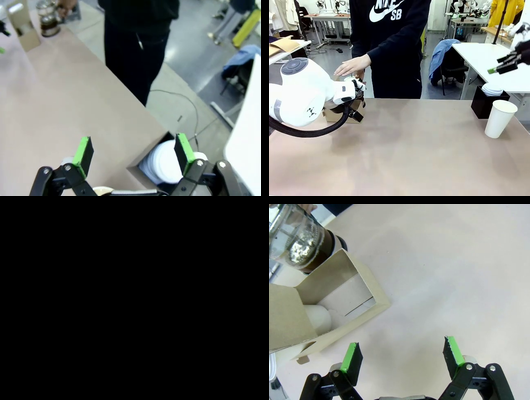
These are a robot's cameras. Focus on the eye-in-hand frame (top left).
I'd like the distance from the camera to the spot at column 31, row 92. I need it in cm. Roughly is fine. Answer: 45
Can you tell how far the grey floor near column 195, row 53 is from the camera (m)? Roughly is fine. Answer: 2.25
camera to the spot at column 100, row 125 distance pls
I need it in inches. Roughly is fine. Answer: 18
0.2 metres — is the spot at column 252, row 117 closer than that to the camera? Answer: no
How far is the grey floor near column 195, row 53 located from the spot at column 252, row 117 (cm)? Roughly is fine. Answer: 193
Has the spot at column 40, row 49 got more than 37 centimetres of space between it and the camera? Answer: yes
